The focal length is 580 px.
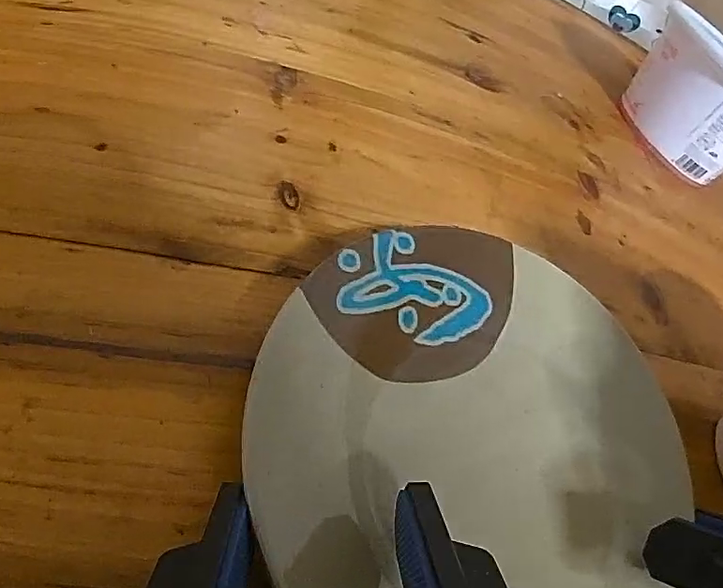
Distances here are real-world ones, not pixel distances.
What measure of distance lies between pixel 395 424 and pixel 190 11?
194 millimetres

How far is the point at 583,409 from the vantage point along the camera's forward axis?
176mm

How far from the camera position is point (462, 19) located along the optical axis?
33.0 cm

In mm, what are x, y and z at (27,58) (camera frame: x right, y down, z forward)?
(-120, -90, 174)

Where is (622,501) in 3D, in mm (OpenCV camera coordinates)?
(84, 63, 161)

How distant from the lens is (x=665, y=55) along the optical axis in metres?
0.317

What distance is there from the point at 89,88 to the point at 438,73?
0.166 m

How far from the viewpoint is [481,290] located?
17.9 cm

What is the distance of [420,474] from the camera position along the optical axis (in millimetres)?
143

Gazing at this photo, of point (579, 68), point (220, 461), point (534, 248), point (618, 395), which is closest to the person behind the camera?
point (220, 461)

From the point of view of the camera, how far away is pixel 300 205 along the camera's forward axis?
184 mm

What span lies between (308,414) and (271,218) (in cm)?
7.1

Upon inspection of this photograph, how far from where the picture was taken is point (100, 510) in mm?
112

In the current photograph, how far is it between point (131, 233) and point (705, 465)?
0.234m

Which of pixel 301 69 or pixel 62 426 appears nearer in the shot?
pixel 62 426

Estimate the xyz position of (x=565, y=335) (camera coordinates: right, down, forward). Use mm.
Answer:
(69, 13, 187)

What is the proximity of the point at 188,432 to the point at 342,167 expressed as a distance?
0.366 feet

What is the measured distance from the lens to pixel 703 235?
0.317m

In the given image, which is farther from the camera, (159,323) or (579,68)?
(579,68)

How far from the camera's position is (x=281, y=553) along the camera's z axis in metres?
0.108

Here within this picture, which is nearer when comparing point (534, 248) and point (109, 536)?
point (109, 536)

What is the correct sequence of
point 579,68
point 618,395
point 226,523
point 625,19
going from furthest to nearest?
point 625,19 > point 579,68 > point 618,395 > point 226,523

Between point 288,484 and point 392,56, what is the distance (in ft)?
0.709
